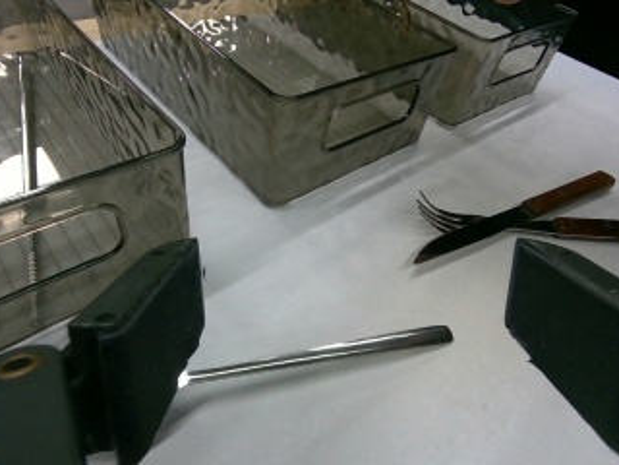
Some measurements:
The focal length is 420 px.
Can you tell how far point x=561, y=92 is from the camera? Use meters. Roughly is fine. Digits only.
0.43
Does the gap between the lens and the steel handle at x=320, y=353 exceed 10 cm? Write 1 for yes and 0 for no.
1
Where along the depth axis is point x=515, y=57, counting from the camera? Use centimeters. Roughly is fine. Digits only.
34
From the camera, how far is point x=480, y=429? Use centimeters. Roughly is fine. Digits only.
18
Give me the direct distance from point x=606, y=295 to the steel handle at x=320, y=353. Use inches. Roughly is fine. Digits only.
6
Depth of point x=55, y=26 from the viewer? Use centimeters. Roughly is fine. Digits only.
26
